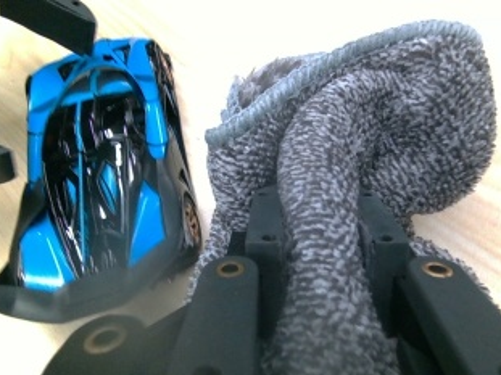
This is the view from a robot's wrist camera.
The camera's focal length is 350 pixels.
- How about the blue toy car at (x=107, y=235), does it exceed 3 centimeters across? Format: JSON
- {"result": true}
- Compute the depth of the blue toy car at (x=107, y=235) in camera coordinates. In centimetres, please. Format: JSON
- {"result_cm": 12.6}
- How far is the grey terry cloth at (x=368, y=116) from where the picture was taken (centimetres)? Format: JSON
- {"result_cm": 8.6}
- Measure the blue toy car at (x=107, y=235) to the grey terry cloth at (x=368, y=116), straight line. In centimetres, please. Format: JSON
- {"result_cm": 10.0}
